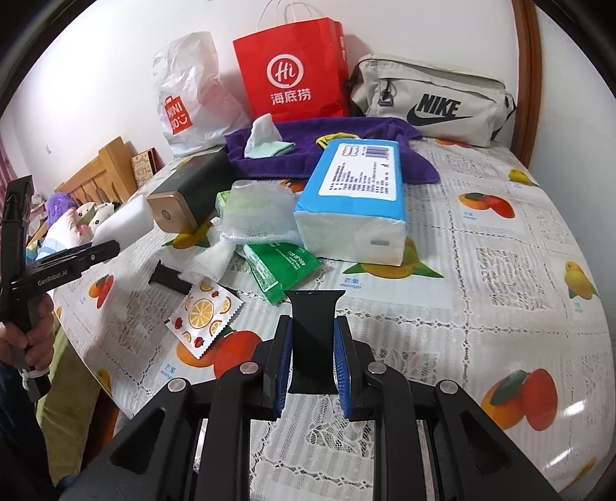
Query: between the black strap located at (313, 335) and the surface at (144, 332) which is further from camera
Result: the surface at (144, 332)
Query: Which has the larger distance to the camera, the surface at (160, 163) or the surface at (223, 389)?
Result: the surface at (160, 163)
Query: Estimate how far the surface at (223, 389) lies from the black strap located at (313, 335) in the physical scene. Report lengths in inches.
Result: 2.3 inches
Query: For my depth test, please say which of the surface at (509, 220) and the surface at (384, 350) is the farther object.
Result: the surface at (509, 220)
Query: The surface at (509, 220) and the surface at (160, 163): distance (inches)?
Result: 44.2 inches
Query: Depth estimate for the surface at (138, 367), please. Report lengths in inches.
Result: 6.4 inches
